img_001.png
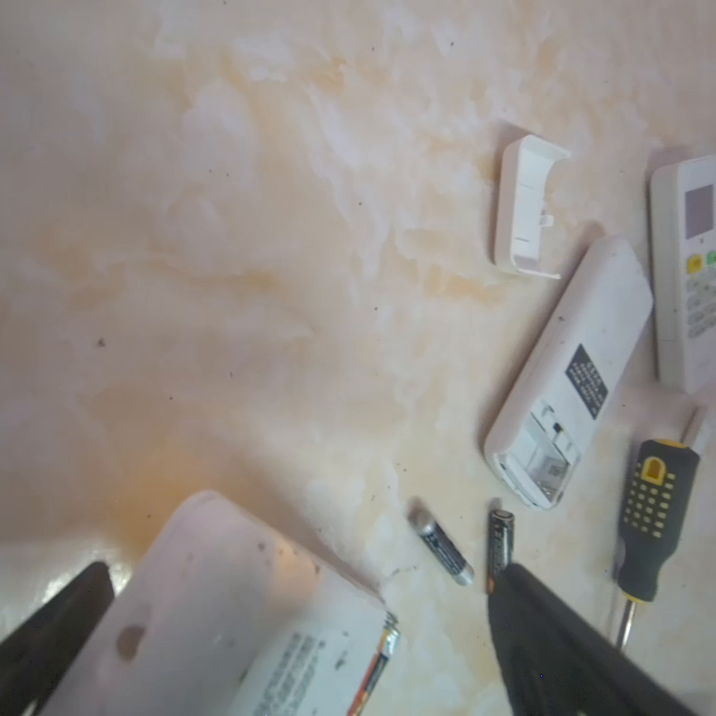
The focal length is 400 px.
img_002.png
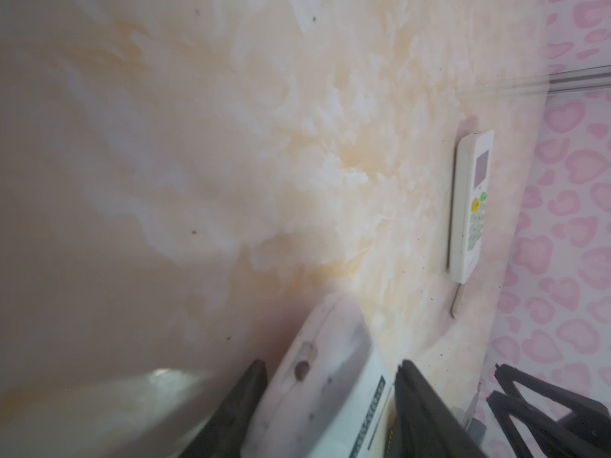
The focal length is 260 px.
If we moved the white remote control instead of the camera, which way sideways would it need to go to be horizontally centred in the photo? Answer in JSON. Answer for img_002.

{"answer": "left"}

